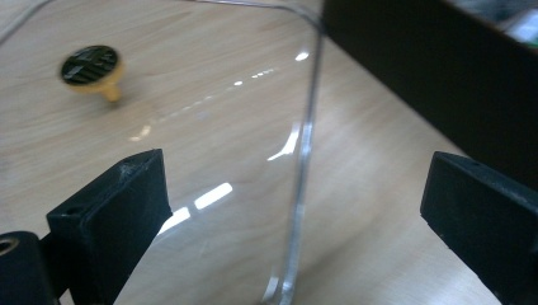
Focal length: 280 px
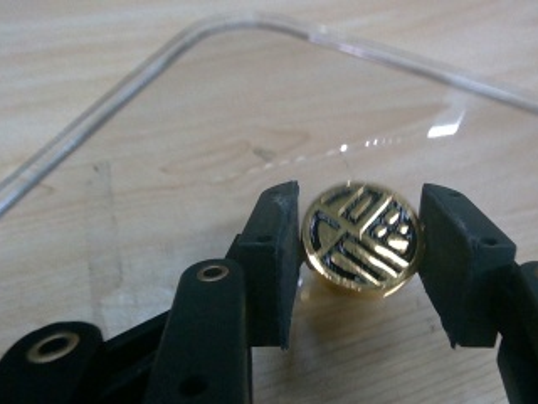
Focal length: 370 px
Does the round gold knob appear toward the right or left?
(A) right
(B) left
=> (A)
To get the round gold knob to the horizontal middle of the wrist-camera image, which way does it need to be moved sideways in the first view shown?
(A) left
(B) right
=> (B)
